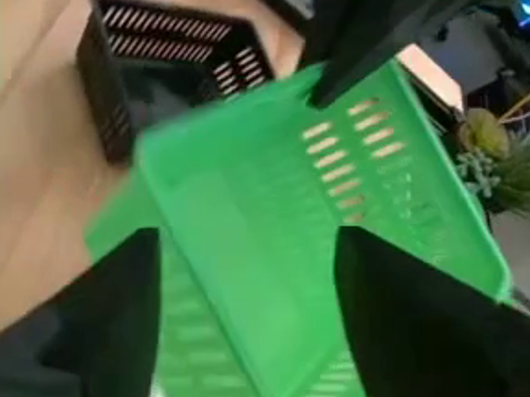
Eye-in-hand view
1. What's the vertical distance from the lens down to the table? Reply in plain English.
The camera is at 288 mm.
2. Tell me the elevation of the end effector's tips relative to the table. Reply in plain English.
The tips are 215 mm up.
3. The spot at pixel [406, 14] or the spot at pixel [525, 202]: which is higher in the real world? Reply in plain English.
It's the spot at pixel [406, 14].
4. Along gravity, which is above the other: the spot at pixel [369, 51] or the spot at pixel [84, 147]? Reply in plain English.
It's the spot at pixel [369, 51].
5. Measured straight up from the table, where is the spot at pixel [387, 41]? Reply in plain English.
It's 215 mm up.
